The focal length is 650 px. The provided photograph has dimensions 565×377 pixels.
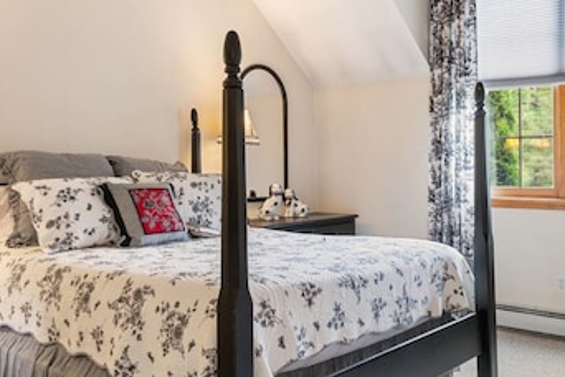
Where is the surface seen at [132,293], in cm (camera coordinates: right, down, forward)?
(-49, 34, 215)

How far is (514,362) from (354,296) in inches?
71.0

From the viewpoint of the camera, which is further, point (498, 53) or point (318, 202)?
point (318, 202)

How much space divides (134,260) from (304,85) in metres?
2.95

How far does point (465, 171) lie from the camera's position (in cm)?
431

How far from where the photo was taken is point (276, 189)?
451cm

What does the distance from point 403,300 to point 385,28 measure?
248 cm

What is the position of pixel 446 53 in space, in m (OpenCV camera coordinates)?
(1.13, -0.92, 4.36)

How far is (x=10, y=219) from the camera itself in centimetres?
306

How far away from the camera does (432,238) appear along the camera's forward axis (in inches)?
175

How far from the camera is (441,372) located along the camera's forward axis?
2572 mm

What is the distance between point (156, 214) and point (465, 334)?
1.52m

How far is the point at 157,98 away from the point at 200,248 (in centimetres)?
158

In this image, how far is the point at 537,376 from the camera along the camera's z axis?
3.37 metres

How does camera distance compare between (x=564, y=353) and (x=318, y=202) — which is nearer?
(x=564, y=353)

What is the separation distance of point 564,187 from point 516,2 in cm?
126

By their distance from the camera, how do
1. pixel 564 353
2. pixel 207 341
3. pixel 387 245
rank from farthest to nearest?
pixel 564 353 → pixel 387 245 → pixel 207 341

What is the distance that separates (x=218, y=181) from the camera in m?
3.65

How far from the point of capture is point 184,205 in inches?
134

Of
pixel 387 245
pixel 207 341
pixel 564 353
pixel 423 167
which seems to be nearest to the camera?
pixel 207 341

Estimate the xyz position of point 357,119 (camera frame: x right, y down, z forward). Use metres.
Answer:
(0.59, -0.54, 5.00)

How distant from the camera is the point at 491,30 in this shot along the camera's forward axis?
169 inches

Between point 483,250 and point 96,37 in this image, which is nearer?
point 483,250
